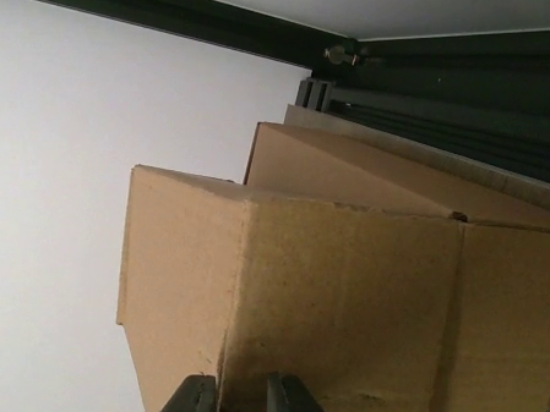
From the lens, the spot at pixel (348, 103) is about 34.4 cm away.
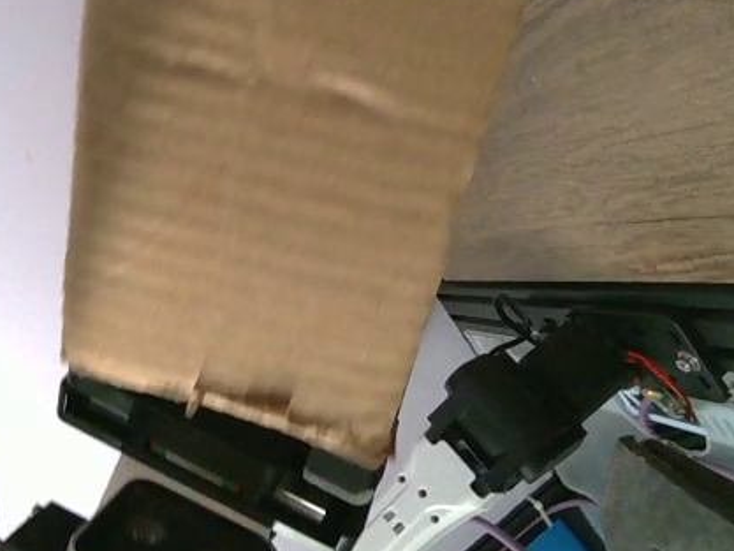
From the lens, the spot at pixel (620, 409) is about 62.0 cm away.
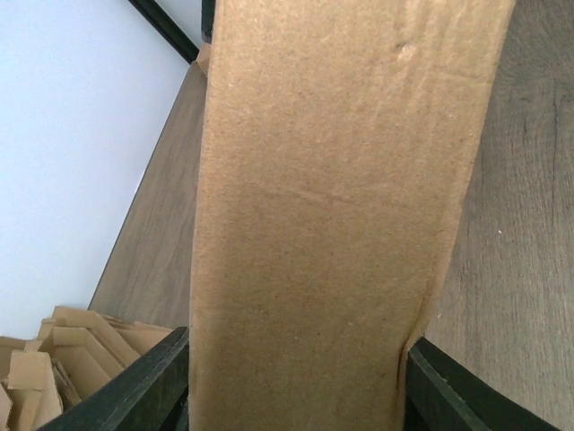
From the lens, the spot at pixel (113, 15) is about 67.0 cm away.
